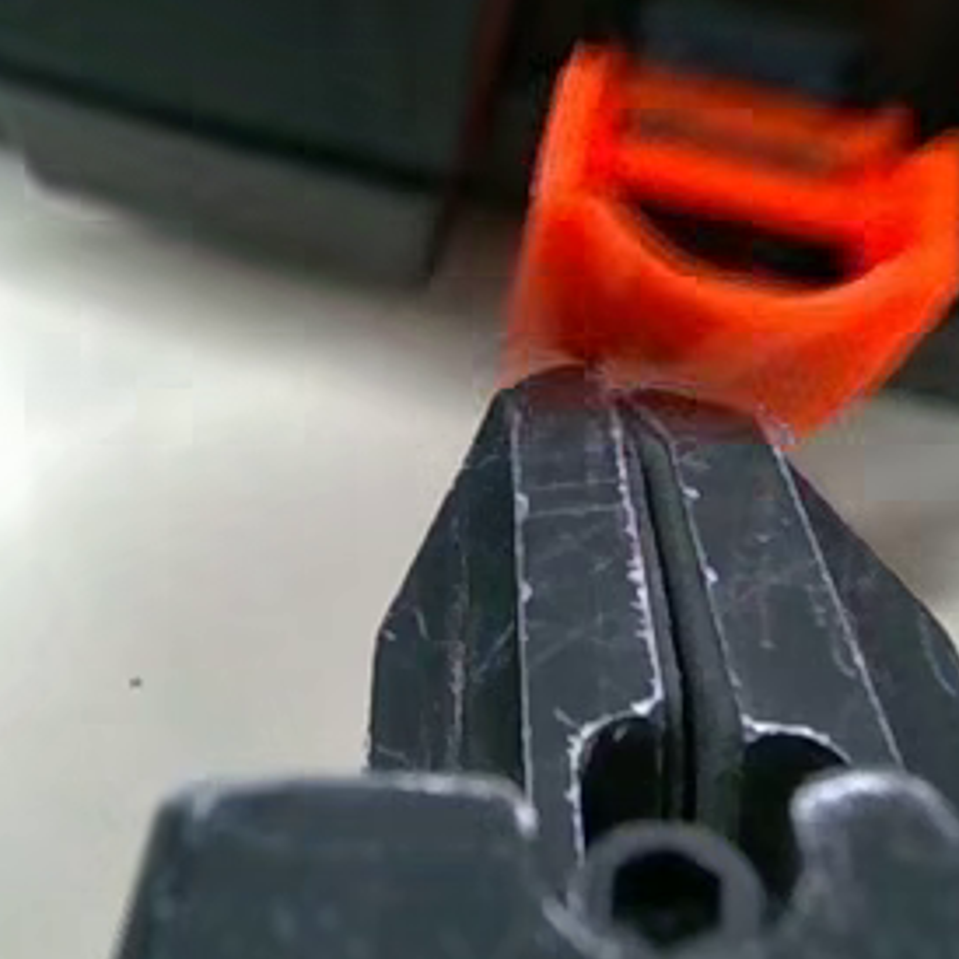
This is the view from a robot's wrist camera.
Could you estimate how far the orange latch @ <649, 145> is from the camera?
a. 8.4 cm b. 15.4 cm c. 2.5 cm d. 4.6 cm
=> a.
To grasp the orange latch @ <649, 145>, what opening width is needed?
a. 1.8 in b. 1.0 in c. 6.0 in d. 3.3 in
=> b.
